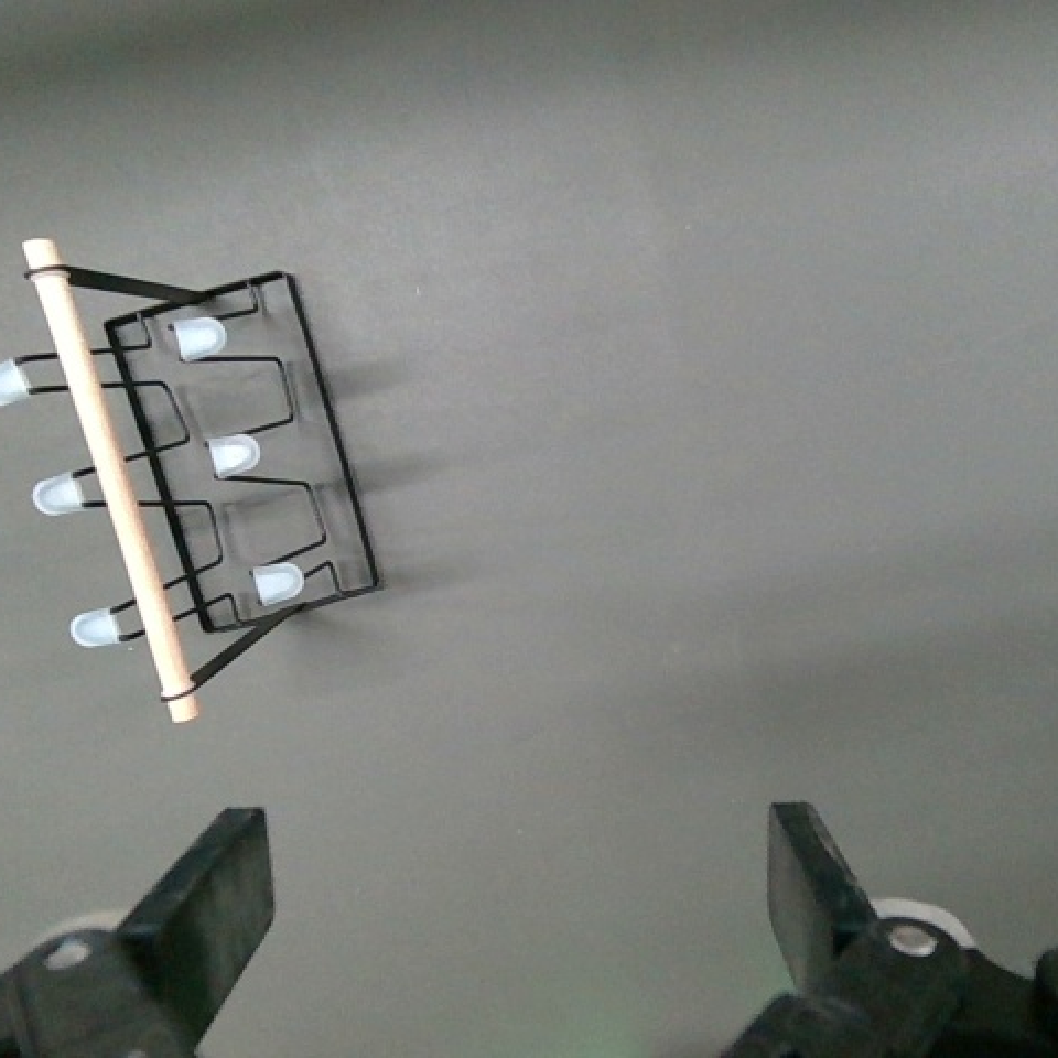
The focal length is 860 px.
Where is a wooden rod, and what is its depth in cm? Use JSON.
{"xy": [47, 270], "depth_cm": 41.0}
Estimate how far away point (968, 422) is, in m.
0.596
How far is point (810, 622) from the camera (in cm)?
62.1
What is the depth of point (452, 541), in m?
0.613
